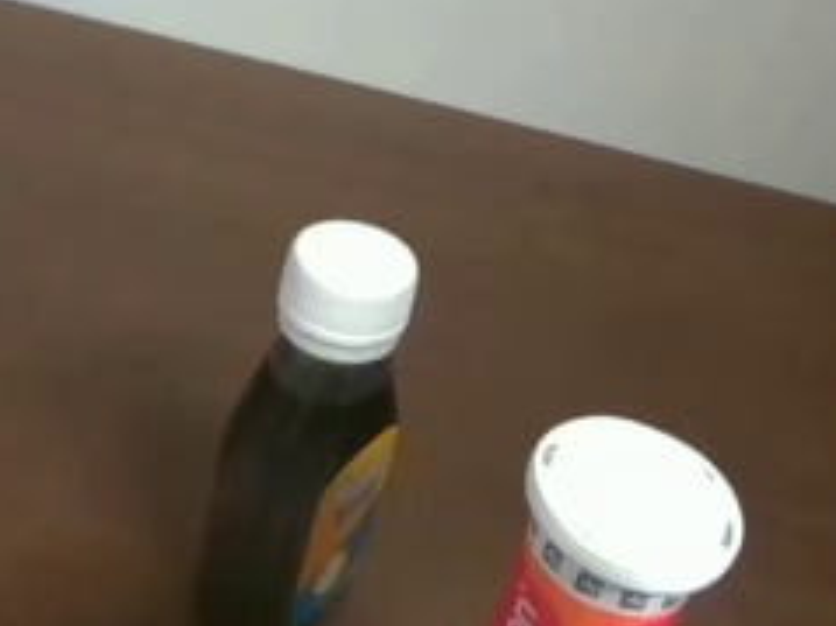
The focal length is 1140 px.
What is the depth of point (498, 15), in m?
0.609
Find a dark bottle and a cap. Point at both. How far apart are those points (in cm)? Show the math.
Dark bottle: at (309, 438), depth ≈ 26.3 cm
Cap: at (348, 271), depth ≈ 25.4 cm
Gap across the image ≈ 4.1 cm
Depth gap = 26.3 - 25.4 = 0.9 cm
Distance = √(gap across the image² + depth gap²) = √(4.1² + 0.9²) = 4.2 cm
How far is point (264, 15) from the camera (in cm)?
60.8
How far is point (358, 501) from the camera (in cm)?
28.5
